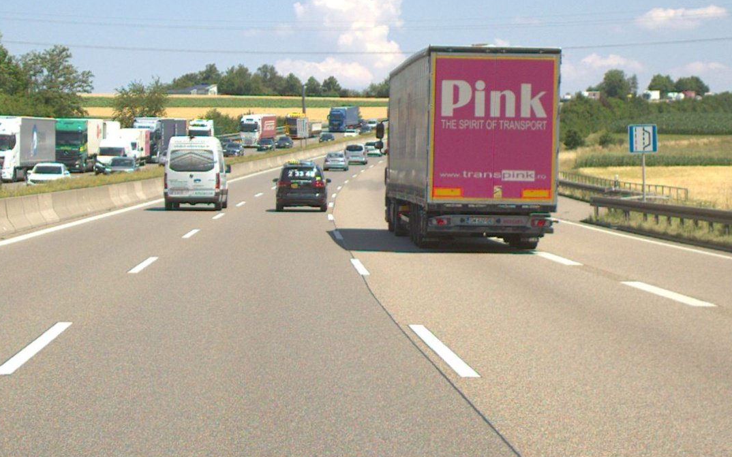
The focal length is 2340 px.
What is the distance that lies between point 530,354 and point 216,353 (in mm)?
2761

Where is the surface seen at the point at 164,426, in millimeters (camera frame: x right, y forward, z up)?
(-1224, 14158, -1197)

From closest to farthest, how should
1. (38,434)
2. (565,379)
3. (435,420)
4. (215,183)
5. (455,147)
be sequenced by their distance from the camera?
(38,434) → (435,420) → (565,379) → (455,147) → (215,183)

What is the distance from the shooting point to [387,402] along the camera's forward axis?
629 inches

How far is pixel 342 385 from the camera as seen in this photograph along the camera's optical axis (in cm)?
1701

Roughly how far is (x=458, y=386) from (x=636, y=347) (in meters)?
4.53

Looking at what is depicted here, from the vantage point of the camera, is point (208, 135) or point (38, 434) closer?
point (38, 434)

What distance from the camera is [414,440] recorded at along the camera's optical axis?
536 inches

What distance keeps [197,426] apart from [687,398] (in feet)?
13.4

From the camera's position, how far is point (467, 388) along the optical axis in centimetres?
1699

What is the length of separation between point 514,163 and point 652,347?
2319cm

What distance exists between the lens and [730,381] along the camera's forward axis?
1787 centimetres

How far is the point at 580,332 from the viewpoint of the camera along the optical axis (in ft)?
76.7

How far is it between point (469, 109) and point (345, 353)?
24573mm

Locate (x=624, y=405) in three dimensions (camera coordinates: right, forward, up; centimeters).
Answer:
(174, 1585, -119)

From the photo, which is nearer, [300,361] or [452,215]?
[300,361]

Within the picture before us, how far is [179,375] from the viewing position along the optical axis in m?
17.7

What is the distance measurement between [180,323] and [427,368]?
17.8 ft

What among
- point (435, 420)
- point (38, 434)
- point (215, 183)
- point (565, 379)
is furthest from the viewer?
point (215, 183)

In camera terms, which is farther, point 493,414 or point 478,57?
point 478,57

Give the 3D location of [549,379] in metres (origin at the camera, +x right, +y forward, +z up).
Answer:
(1.38, 17.77, -1.14)

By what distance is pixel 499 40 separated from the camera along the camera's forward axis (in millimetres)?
44308

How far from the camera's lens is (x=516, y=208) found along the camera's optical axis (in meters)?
44.6
